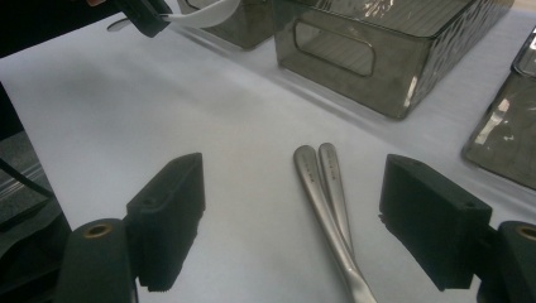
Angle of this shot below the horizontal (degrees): 50
